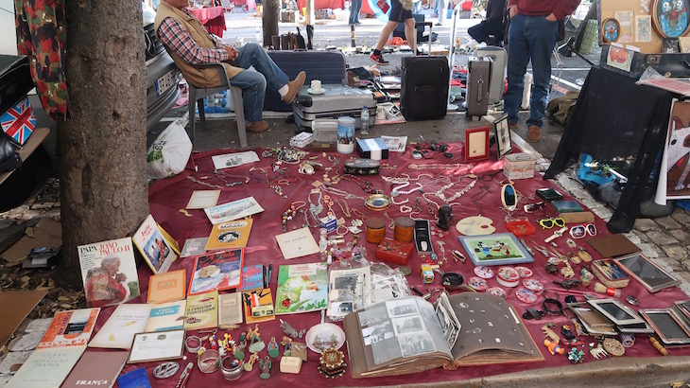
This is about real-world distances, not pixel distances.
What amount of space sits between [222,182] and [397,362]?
8.47 feet

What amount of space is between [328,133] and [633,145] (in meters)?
2.75

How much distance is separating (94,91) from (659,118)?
11.8 ft

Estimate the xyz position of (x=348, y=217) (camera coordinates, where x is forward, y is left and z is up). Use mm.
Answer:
(3609, -26, -180)

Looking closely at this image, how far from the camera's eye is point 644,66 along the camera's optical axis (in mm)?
3656

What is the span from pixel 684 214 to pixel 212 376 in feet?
12.5

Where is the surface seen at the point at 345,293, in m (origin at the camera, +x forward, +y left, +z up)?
(2.71, 0.00, -0.58)

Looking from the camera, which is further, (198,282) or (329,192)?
(329,192)

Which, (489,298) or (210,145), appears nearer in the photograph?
(489,298)

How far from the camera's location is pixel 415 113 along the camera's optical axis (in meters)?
5.66

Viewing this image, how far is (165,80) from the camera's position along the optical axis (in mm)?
4488

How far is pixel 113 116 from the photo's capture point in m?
2.60

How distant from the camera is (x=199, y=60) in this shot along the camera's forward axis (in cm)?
450

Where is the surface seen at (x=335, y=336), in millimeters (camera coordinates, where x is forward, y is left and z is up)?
(2430, 52, -746)

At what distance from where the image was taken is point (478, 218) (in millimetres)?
3562

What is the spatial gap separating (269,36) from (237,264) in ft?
20.0

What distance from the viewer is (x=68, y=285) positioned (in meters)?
2.92

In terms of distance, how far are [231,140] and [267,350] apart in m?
3.25

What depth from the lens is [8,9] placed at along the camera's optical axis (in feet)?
10.8

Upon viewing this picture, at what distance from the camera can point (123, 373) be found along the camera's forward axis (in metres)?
2.23

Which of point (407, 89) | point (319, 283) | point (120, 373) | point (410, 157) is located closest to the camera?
point (120, 373)

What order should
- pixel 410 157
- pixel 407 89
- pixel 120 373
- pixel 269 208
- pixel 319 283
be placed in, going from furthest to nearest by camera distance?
pixel 407 89, pixel 410 157, pixel 269 208, pixel 319 283, pixel 120 373

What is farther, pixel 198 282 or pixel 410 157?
pixel 410 157
